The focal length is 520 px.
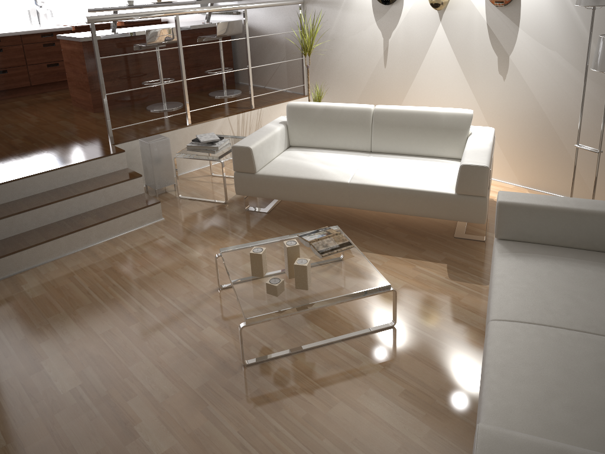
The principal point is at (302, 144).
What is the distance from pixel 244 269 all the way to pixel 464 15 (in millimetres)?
2794

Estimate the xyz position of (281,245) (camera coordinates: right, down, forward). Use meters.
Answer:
(-0.12, 0.58, 2.97)

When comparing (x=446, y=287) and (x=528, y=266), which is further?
(x=446, y=287)

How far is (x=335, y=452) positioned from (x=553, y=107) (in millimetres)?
2982

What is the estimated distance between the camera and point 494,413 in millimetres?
1605

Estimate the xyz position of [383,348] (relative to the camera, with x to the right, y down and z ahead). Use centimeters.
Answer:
(39, 98, 247)

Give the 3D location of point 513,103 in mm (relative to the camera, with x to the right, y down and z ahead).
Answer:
(1673, -320, 4098)

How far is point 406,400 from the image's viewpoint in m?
2.16

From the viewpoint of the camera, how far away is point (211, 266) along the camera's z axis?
326cm

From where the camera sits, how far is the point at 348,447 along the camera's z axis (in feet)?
6.42

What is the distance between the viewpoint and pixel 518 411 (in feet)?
5.24

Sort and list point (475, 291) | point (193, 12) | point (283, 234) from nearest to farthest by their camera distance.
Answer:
point (475, 291) → point (283, 234) → point (193, 12)

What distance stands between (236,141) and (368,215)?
1.33 meters

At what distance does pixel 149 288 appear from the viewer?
10.0ft

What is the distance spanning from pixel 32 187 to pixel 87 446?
2.22 metres

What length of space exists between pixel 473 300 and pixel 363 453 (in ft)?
3.80

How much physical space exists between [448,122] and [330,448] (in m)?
2.43

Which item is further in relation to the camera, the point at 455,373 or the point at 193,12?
the point at 193,12

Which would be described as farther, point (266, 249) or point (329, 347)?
point (266, 249)

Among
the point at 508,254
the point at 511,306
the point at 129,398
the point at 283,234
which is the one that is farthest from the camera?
the point at 283,234

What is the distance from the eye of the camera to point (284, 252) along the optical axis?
2635 millimetres

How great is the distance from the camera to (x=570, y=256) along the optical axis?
2.42 metres

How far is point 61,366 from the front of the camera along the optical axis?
8.06 feet
